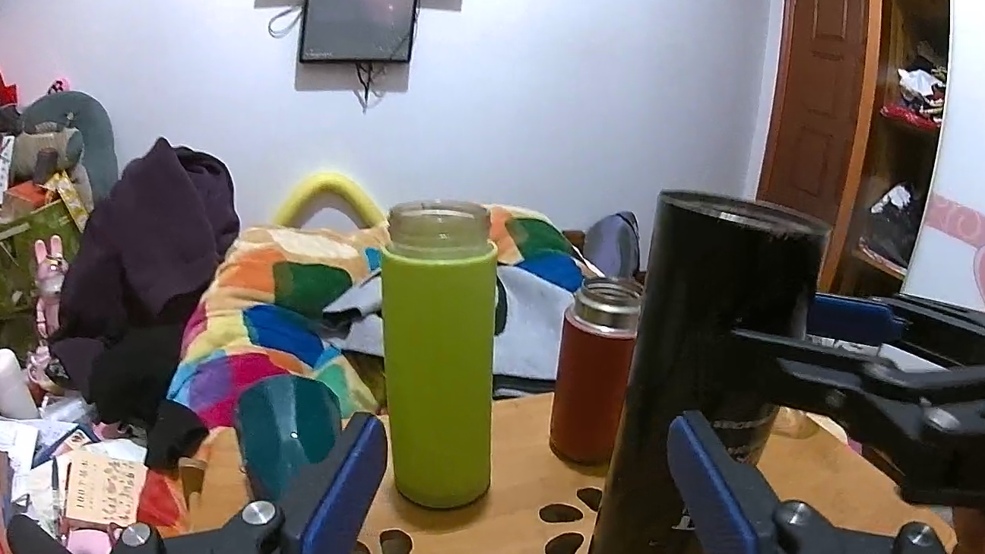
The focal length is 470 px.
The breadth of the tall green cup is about 58 mm.
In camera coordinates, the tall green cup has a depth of 217 mm.
